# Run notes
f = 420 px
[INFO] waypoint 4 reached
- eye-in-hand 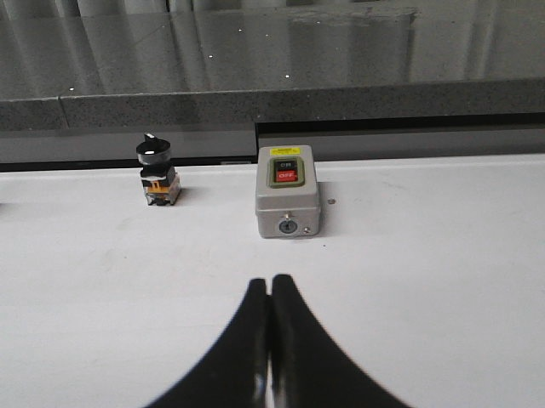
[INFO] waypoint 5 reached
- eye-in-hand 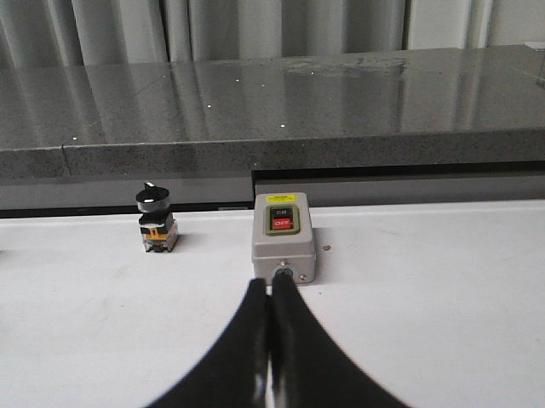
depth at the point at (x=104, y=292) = 41 cm.
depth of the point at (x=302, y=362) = 7 cm.
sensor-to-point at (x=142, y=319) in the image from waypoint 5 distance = 37 cm.
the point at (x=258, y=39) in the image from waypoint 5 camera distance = 107 cm.
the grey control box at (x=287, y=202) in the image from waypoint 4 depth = 37 cm.
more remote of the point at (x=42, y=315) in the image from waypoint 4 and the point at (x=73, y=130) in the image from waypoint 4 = The point at (x=73, y=130) in the image from waypoint 4.
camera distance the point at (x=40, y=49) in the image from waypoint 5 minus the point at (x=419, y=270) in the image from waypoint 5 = 70 cm.
